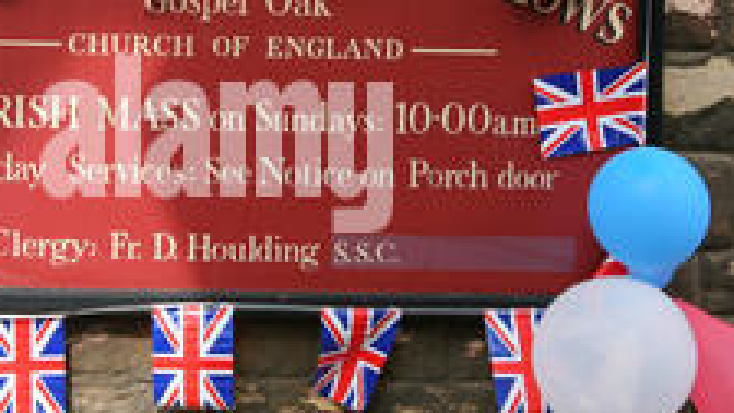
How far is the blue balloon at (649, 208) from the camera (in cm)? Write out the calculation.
Edge pixels: (650, 146), (650, 284)
True size ≈ 28.0 cm
Apparent size = 284 - 146 = 138 px
Focal length ≈ 1050 px
Depth = focal length × true size / apparent size = 1050 × 28.0 / 138 = 213.0 cm
